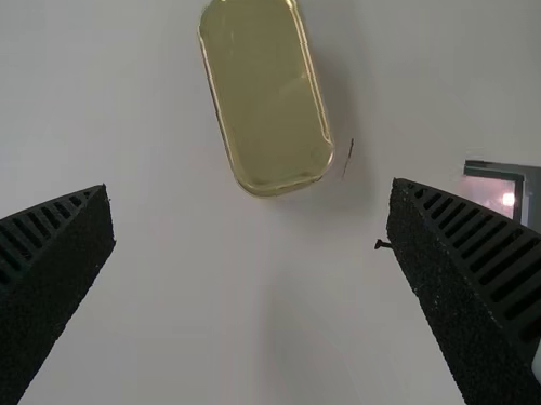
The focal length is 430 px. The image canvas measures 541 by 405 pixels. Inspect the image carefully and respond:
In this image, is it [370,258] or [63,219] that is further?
[370,258]

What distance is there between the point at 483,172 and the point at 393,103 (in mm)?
69

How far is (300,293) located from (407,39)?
0.165 metres

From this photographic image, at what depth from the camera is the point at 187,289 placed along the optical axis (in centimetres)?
25.3

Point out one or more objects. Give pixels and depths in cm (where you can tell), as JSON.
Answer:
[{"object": "small dark-framed window", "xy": [536, 193]}, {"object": "can", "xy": [266, 91], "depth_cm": 20.2}]

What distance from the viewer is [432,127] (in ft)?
0.828

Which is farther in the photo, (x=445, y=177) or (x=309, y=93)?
(x=445, y=177)

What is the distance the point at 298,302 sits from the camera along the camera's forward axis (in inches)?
9.94

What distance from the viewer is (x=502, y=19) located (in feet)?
0.827

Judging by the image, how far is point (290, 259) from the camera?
25.2cm

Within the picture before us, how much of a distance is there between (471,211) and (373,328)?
172 mm

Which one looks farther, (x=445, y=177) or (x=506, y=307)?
(x=445, y=177)

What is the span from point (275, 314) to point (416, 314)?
0.084 m

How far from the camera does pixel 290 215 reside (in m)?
0.252

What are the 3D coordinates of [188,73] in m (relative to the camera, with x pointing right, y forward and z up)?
(-0.049, 0.253, 0.077)

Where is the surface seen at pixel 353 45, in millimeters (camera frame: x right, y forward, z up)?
(50, 252, 94)

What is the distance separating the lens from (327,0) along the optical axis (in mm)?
252

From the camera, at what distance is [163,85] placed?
25.3 centimetres
